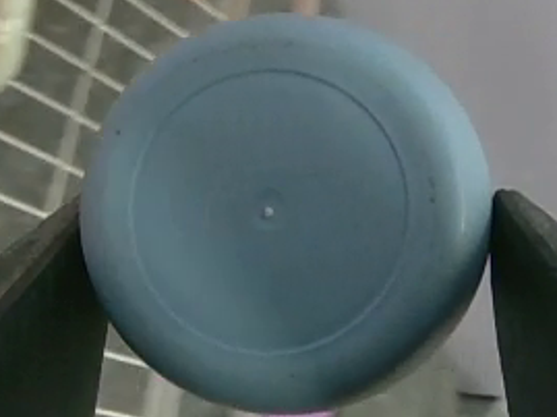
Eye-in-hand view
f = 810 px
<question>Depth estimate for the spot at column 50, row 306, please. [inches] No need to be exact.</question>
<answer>4</answer>
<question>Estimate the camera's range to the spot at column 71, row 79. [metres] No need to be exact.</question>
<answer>0.46</answer>
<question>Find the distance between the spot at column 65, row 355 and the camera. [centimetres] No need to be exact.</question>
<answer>12</answer>
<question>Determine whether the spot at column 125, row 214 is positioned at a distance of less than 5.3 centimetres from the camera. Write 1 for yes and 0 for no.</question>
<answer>0</answer>
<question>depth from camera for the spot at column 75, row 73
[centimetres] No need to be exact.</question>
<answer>46</answer>
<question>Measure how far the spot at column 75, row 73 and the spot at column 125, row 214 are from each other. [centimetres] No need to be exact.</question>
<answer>37</answer>
